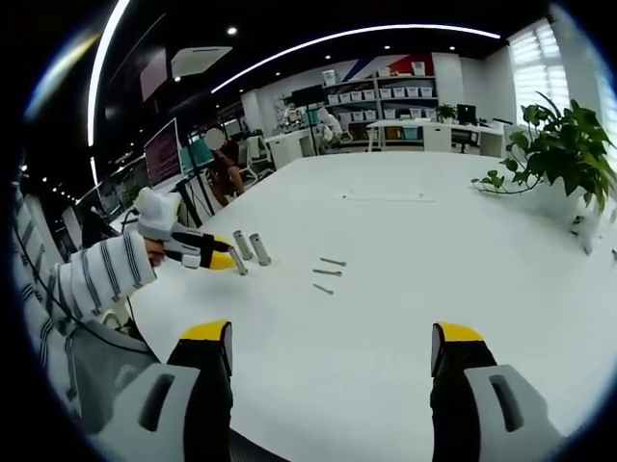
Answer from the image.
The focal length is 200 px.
| farthest of point (253, 238) and point (202, 208) | point (202, 208) |
| range to point (178, 252) (m) | 0.259 |
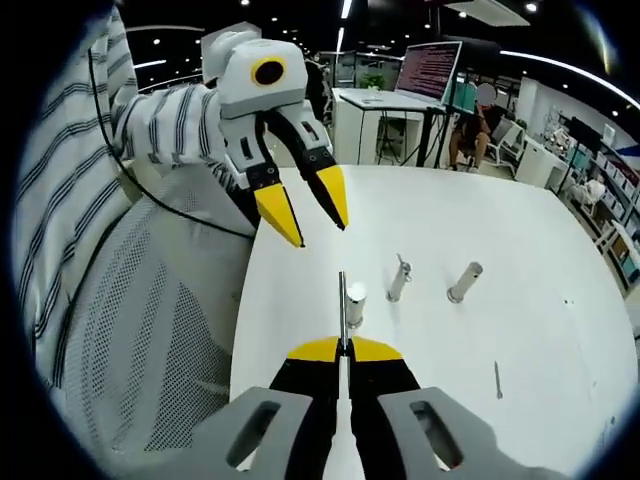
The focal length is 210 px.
| farthest of point (262, 361) and point (370, 301) | point (370, 301) |
| range to point (363, 346) (m) | 0.098 |
